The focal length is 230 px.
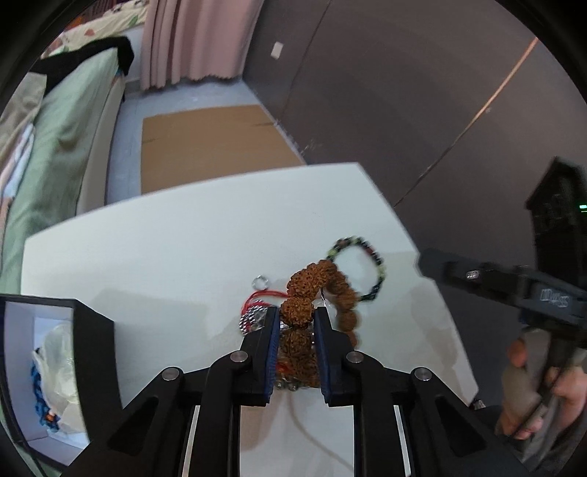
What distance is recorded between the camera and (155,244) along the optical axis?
16.5cm

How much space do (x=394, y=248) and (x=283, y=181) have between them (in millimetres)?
147

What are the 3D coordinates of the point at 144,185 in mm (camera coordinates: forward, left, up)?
(670, 558, 258)

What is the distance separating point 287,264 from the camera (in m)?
0.196

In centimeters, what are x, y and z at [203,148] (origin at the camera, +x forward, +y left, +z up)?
(83.2, 39.2, 45.9)

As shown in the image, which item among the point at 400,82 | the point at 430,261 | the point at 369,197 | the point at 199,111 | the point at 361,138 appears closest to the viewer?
the point at 430,261

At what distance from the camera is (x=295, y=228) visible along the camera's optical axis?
0.216 metres

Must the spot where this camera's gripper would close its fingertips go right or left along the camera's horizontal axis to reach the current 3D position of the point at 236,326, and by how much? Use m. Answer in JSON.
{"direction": "left", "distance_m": 0.044}

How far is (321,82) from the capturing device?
2.300 ft

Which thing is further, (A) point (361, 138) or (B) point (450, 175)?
(A) point (361, 138)

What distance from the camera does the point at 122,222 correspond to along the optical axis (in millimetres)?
162

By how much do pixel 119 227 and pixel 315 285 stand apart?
17.9cm

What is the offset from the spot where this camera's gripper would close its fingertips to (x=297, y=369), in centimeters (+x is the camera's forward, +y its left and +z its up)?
(0.1, -0.1, -3.8)

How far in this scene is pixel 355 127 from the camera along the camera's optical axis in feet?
2.179

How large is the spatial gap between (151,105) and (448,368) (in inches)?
61.72

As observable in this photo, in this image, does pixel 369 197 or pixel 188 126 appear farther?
pixel 188 126

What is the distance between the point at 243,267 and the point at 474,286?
16.8 centimetres

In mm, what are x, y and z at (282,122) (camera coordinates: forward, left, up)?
(1012, 67, 682)

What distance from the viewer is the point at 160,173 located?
0.713 metres

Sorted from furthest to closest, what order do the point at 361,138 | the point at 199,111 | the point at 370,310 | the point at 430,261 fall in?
the point at 199,111 → the point at 361,138 → the point at 370,310 → the point at 430,261

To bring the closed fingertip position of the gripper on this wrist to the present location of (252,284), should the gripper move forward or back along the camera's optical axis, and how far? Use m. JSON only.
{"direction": "forward", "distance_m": 0.048}

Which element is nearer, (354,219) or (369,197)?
(354,219)

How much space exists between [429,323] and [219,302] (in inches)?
8.52

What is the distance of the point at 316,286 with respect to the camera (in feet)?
0.488

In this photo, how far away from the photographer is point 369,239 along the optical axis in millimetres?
237

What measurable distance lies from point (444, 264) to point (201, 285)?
0.173 m

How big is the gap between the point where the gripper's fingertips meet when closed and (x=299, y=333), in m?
0.012
